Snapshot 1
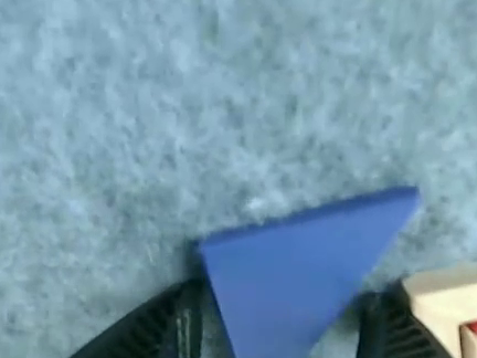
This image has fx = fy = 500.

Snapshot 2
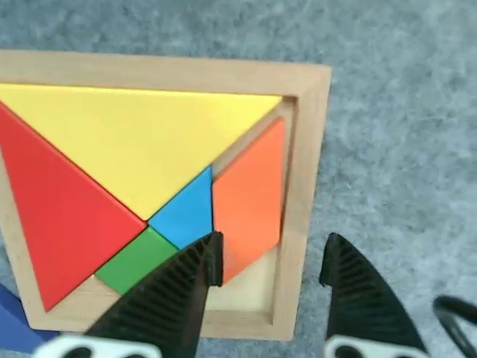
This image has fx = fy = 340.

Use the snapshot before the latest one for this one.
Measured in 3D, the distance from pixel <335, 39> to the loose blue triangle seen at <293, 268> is 4.8 cm.
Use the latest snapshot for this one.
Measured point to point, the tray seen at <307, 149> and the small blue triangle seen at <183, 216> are 5.3 cm apart.
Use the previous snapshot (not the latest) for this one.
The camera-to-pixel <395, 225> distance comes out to 10.5 cm.
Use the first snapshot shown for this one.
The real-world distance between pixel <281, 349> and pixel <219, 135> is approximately 5.1 cm.
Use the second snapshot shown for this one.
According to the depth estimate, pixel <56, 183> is 12.5 cm from the camera.
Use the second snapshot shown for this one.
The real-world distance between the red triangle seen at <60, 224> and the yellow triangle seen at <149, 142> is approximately 5.2 cm.
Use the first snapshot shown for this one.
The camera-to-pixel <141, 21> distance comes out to 9.7 cm.
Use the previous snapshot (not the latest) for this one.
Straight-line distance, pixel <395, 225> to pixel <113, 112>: 6.4 cm.
